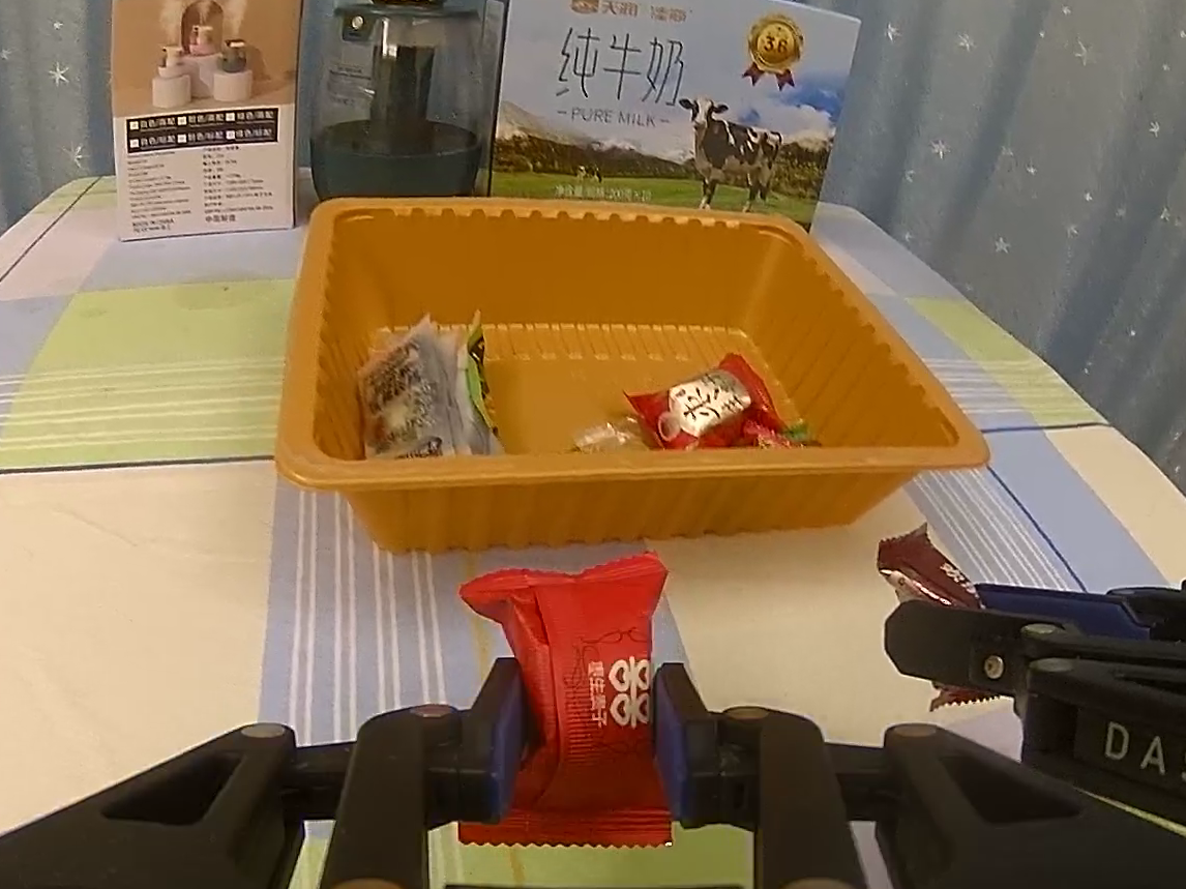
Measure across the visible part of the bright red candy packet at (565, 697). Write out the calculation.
Physical size: about 5.7 cm
Opposite edges: (565, 572), (565, 846)
Size in pixels = 846 - 572 = 274 px
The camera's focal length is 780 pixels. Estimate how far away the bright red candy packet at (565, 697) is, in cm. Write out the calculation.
Depth = focal length * physical size / size in pixels = 780 * 5.7 / 274 = 16.2 cm
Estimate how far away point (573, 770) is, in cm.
14.2
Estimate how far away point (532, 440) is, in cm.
35.1
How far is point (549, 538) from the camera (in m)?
0.299
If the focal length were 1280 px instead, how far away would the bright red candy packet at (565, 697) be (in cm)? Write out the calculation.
Depth = focal length * physical size / size in pixels = 1280 * 5.7 / 274 = 26.6 cm
